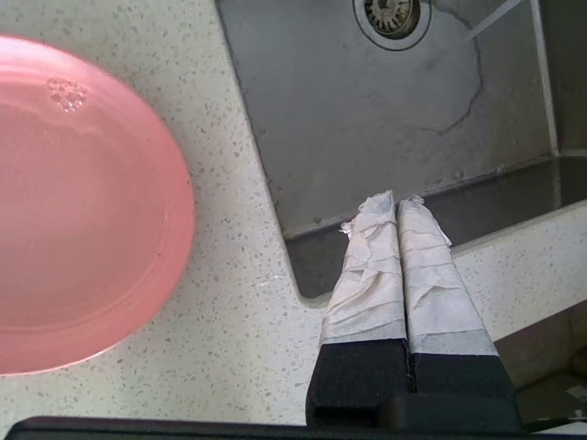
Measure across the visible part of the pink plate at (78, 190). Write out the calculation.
Real size ≈ 18.4 cm
Opposite edges: (78, 58), (78, 362)
Size in the image = 362 - 58 = 304 px
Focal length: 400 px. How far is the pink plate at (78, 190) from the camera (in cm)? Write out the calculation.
Distance = focal length * real size / size in the image = 400 * 18.4 / 304 = 24.2 cm
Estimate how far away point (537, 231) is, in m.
0.39
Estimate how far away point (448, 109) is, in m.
0.59
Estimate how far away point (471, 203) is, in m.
0.50
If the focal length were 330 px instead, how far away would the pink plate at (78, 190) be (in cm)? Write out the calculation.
Distance = focal length * real size / size in the image = 330 * 18.4 / 304 = 20.0 cm
